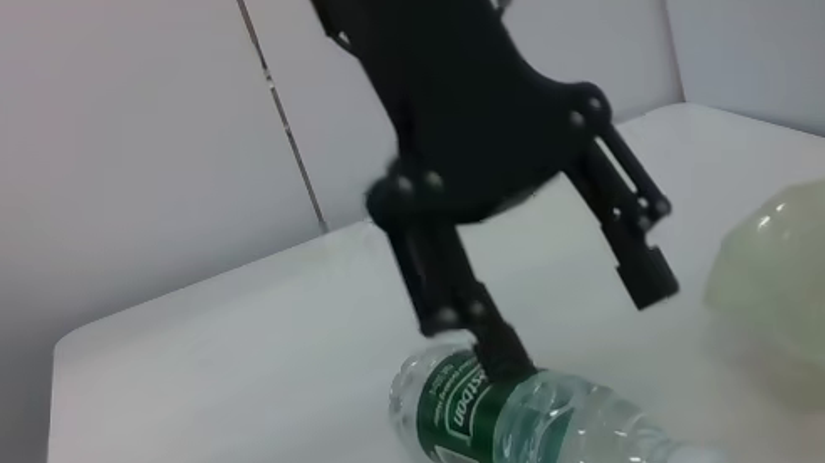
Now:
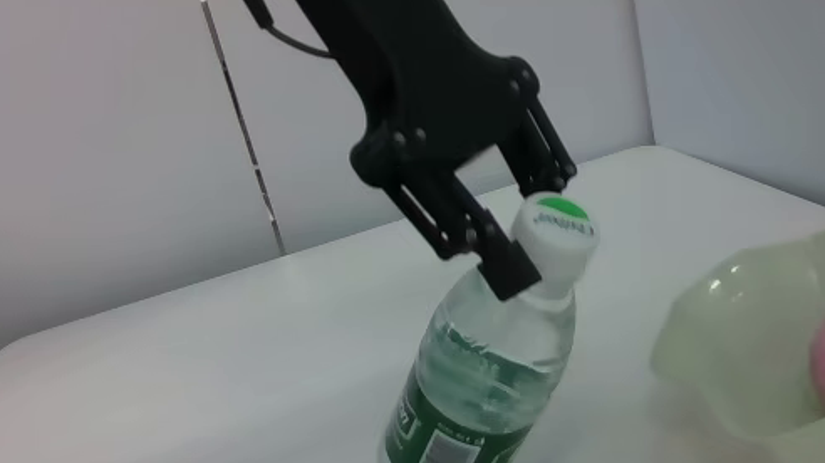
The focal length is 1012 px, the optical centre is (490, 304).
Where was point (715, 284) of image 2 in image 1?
[764, 221]
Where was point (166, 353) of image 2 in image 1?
[223, 330]
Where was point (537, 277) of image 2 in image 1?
moved
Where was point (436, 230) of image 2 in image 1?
moved
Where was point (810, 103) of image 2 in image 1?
out of view
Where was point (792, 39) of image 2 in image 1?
out of view
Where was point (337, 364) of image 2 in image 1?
[391, 329]
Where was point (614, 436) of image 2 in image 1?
[671, 375]
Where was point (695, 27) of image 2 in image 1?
out of view
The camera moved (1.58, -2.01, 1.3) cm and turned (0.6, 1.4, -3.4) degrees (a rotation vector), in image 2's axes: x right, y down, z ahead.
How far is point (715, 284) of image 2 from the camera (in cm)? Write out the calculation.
Same point in image 1: (764, 221)
Lens distortion: small
Corrected for the turn = (764, 221) rotated by (-0.6, -1.4, 3.4) degrees = (742, 248)
Disparity in y = 248 - 284 = -36 px
Pixels from centre = 248 - 304 = -56 px
Depth = (focal length * move down - pixels from centre * move ahead) / disparity = (1012 * (-2.01) - (-56) * 1.3) / (-36) = (-2034.12 - (-72.8)) / (-36) = -1961.32 / (-36) = 54.5 cm
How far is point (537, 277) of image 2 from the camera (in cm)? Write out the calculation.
Same point in image 1: it moved, so can't triangulate
Estimated depth: about 39.2 cm
